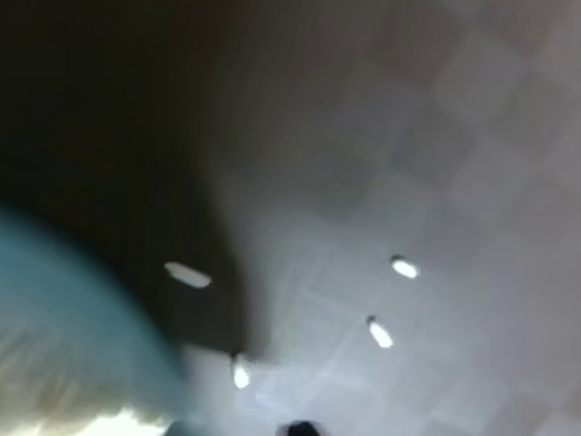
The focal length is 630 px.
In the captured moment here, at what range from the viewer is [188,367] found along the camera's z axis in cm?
10.6

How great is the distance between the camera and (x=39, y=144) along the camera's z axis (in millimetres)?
88

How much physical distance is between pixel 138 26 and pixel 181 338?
50 millimetres

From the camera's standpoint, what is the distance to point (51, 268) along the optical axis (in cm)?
9.2

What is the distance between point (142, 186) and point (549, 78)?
0.218ft

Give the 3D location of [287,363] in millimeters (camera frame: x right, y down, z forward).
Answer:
(-1, 25, 110)

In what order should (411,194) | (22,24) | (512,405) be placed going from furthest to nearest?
(512,405)
(411,194)
(22,24)

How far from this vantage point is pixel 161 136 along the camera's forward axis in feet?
0.301

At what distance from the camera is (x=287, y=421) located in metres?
0.115

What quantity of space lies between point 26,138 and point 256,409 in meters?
0.061

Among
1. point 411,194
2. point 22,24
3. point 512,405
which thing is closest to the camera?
point 22,24

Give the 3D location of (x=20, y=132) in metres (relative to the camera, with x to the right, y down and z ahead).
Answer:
(-0.038, -0.012, 0.087)

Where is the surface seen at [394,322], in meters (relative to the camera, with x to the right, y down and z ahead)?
(0.018, 0.019, 0.113)

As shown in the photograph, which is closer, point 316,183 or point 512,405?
point 316,183

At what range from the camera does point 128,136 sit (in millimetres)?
91

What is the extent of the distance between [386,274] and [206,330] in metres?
0.032

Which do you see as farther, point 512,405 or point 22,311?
point 512,405

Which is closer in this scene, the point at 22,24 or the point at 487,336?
the point at 22,24

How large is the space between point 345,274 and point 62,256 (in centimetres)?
4.6

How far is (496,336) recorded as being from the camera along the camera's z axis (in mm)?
119

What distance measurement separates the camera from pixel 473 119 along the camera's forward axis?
10.3 centimetres

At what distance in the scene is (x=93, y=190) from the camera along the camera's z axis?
0.092 meters

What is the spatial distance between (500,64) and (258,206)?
4.4 cm
